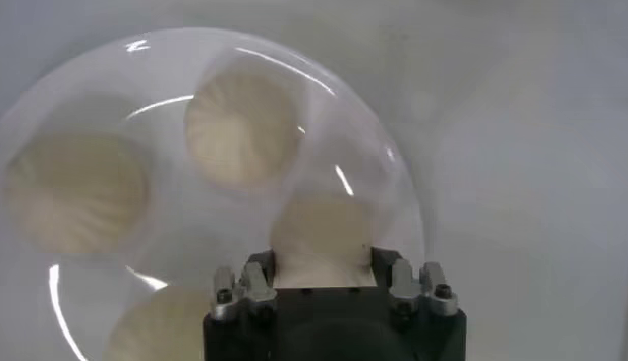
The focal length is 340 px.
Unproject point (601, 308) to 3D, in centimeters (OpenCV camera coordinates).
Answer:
(25.1, 11.2, 28.7)

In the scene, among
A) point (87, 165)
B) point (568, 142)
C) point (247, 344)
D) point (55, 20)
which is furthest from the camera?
point (568, 142)

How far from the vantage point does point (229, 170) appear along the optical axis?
0.25m

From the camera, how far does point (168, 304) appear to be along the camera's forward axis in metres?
0.24

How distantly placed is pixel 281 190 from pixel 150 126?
0.356 feet

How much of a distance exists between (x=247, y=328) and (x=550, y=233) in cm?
27.7

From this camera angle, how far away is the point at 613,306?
28.8 cm

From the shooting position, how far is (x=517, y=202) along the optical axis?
0.29 meters

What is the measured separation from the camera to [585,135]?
301mm

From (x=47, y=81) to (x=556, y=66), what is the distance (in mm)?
411

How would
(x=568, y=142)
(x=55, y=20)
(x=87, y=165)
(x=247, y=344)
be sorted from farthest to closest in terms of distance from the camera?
(x=568, y=142) → (x=55, y=20) → (x=87, y=165) → (x=247, y=344)

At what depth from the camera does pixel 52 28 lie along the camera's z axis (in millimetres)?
257

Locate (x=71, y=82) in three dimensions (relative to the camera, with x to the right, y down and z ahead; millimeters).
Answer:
(-167, -67, 230)

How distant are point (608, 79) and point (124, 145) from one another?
0.42 metres

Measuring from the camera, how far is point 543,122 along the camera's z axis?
0.976ft

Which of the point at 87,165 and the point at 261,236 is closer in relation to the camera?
the point at 87,165

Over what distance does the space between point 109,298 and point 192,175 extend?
0.351ft

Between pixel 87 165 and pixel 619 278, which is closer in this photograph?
pixel 87 165

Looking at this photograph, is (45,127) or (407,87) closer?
(45,127)

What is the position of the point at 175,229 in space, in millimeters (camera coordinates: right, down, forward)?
(-104, 37, 251)

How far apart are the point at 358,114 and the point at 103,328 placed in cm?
24.4

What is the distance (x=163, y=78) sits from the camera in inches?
9.65

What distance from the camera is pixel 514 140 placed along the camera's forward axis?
0.29m
